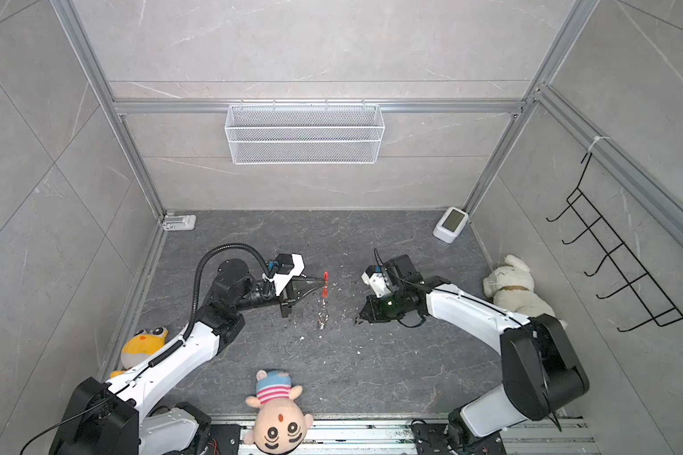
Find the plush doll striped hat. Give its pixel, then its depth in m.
(281, 425), 0.701 m
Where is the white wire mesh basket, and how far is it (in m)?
(356, 139), 0.899 m
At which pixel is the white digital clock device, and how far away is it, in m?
(454, 220), 1.149 m
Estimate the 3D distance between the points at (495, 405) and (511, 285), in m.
0.485
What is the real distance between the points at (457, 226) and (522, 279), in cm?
27.0
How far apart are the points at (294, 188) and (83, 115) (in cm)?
66.3
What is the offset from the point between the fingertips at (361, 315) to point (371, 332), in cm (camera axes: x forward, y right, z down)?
2.8, 3.4, 5.6
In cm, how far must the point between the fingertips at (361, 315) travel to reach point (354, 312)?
7.3
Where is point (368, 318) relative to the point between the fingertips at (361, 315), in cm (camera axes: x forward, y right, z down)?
-9.2, 0.0, -1.5
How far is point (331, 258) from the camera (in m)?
1.102
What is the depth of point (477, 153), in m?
1.086
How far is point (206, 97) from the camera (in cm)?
92.8
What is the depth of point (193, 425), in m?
0.626
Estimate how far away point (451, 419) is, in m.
0.689
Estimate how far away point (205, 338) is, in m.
0.555
